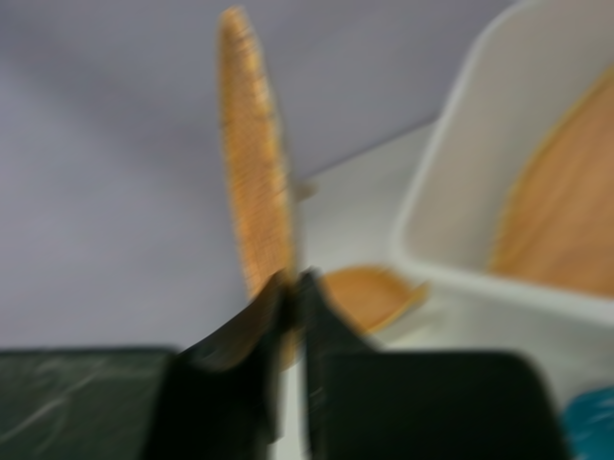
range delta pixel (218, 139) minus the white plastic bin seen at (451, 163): 52.7 cm.
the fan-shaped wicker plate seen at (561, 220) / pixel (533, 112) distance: 12.9 cm.
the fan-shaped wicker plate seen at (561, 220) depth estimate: 31.1 cm.
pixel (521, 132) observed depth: 37.3 cm.
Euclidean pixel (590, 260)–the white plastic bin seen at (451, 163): 13.0 cm.
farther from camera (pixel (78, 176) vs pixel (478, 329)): Pixel (78, 176).
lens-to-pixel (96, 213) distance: 67.6 cm.
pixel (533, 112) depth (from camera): 37.6 cm.
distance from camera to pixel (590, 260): 28.5 cm.
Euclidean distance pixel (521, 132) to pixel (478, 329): 20.6 cm.
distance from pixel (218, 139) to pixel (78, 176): 30.2 cm.
